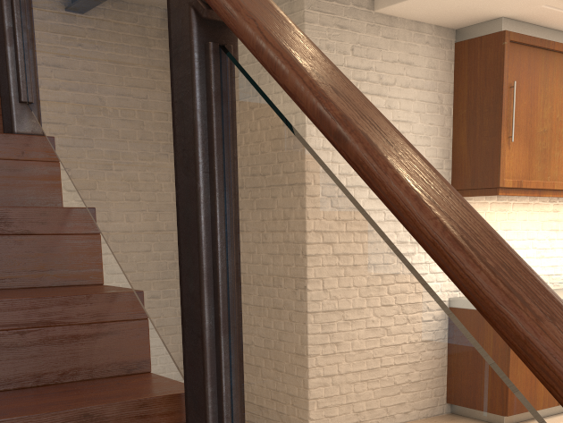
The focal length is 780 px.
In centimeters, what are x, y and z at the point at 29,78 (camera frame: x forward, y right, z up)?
(221, -66, 33)

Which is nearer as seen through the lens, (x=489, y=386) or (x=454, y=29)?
(x=489, y=386)

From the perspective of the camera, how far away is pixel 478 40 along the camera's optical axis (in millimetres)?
5696

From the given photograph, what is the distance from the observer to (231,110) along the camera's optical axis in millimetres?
1381

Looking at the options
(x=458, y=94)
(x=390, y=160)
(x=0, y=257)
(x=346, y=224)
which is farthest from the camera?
(x=458, y=94)

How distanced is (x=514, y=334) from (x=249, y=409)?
2.13 ft

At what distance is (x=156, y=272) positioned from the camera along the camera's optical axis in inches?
64.1

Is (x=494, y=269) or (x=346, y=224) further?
(x=346, y=224)

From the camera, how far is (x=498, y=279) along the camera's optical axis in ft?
2.82

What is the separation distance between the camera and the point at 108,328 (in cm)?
175

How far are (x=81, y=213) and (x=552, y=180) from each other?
4.62 metres

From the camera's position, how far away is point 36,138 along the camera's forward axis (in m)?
2.19

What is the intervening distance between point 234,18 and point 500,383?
2.30 ft

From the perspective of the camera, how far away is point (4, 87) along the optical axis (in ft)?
7.45

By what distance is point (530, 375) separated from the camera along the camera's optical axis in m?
5.48

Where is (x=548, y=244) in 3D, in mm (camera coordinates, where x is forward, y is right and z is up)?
(6528, 2238, -262)

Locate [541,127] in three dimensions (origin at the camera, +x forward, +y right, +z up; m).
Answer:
(5.79, 1.88, 0.60)

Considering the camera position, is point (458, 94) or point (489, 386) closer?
point (489, 386)

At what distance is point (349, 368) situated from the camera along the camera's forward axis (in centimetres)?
112

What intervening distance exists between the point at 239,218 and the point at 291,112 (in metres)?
3.93

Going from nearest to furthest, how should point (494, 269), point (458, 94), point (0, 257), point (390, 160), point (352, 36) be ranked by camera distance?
point (494, 269) < point (390, 160) < point (0, 257) < point (352, 36) < point (458, 94)

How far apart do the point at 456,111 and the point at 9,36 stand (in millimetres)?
4115

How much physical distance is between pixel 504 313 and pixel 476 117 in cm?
504
